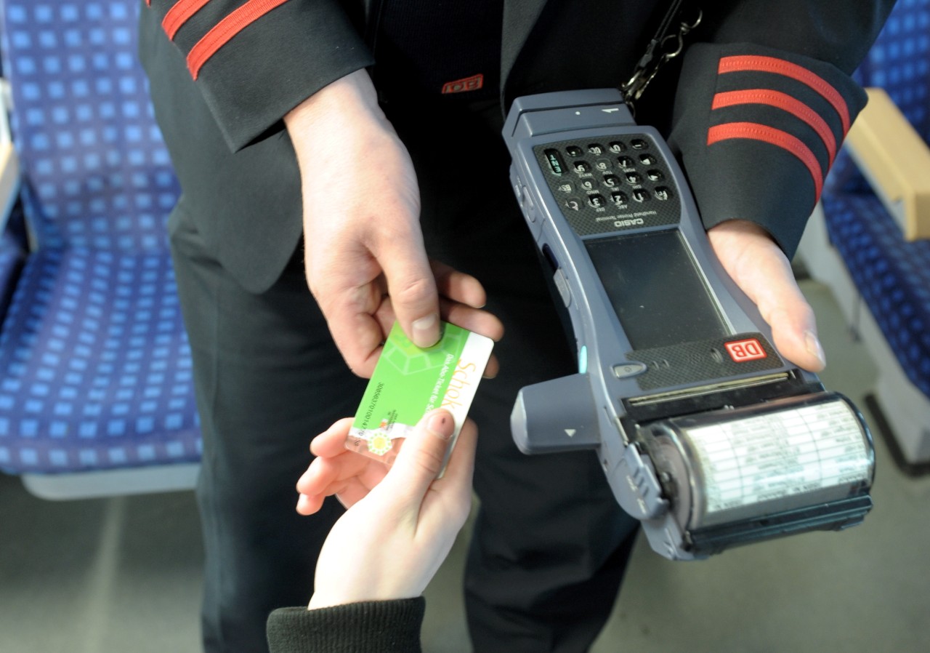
A grasp on the terminal display screen at (656, 289) requires a jaw opening of about 5.2 cm.
Along the camera's viewing axis, the terminal display screen at (656, 289) is 65.3 cm out.
The span of the terminal display screen at (656, 289) along its longest direction is 7.9 cm.
The 3D distance between the handheld ticket terminal at (668, 349) and the terminal display screen at (656, 289) comes to 4.3 cm.
